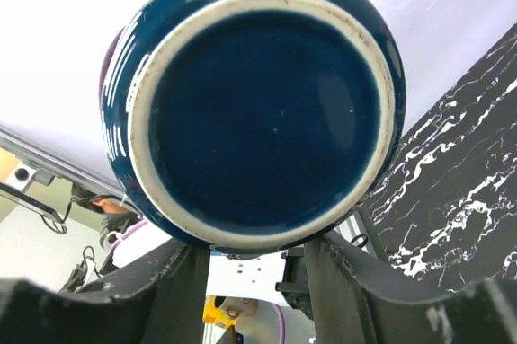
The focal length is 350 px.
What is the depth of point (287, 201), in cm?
10.7
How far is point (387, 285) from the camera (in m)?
0.07
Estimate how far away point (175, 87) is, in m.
0.09
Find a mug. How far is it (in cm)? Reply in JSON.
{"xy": [253, 88], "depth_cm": 9.3}
